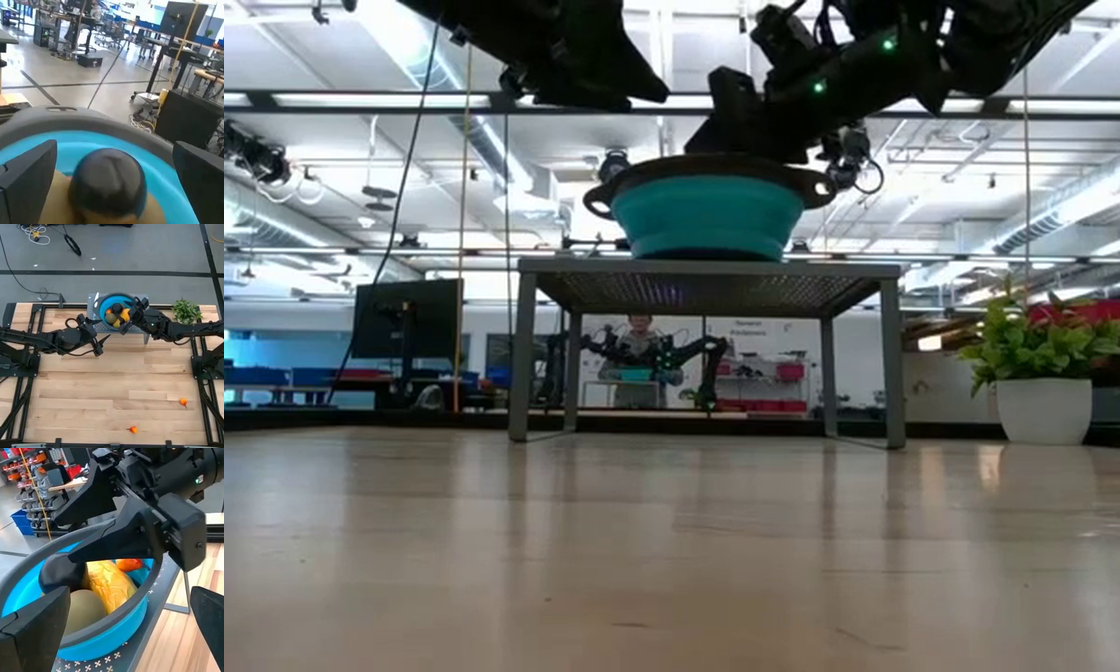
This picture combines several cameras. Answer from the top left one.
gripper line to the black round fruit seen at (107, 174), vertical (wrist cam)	1.0 in down.
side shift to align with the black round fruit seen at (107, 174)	0.2 in to the left.
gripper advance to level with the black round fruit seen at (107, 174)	0.5 in.
